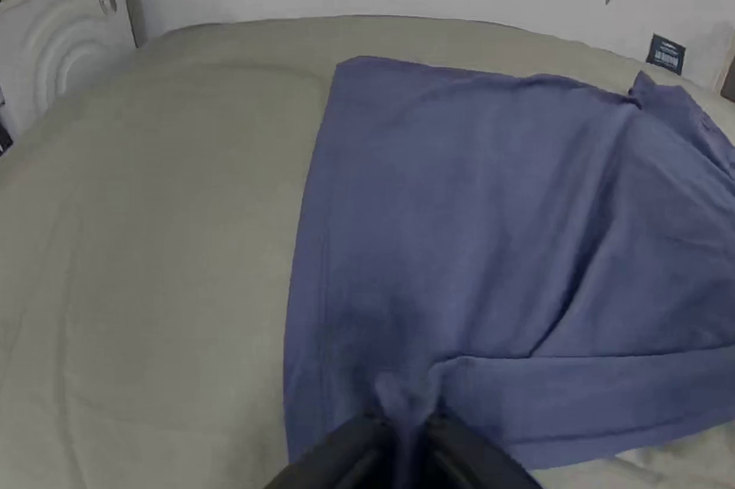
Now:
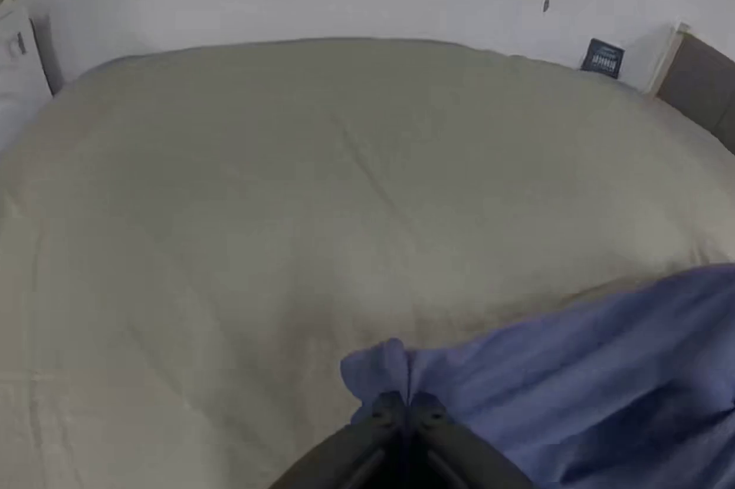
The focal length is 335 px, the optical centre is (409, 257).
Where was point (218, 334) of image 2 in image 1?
[270, 155]
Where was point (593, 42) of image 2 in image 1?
[655, 38]
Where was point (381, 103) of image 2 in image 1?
[450, 49]
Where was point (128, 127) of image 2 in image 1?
[212, 55]
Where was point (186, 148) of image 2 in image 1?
[266, 62]
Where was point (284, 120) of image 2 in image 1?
[359, 50]
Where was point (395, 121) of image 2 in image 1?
[462, 57]
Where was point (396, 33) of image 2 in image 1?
[465, 16]
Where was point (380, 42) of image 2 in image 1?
[449, 21]
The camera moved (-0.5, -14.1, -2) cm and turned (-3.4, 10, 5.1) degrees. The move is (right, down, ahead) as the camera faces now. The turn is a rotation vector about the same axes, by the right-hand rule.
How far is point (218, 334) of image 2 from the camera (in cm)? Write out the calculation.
In image 1: (270, 155)
Lens distortion: too large to triangulate
Estimated depth ≈ 23.1 cm
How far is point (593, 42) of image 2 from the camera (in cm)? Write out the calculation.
In image 1: (655, 38)
Lens distortion: too large to triangulate
Estimated depth ≈ 90.9 cm
